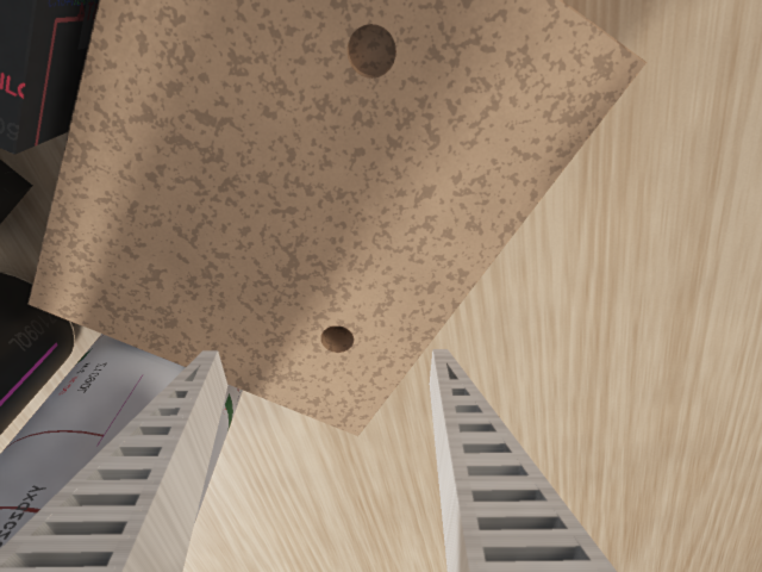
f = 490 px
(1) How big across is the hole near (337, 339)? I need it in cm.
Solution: 1.2cm
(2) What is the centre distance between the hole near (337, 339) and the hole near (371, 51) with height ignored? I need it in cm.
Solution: 9.5cm
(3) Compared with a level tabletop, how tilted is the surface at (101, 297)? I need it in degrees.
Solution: 0 degrees
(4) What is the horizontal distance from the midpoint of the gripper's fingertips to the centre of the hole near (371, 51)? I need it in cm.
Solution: 8.4cm
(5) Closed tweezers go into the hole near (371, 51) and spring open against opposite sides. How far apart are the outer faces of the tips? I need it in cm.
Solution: 1.3cm
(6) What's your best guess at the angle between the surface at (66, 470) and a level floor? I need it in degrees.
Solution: 90 degrees
